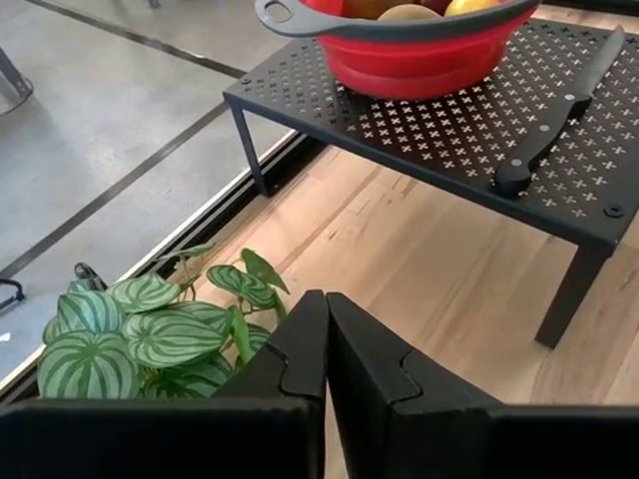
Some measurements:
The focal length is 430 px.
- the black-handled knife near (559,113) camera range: 30.0 cm.
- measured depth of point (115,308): 25.6 cm.
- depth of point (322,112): 35.0 cm.
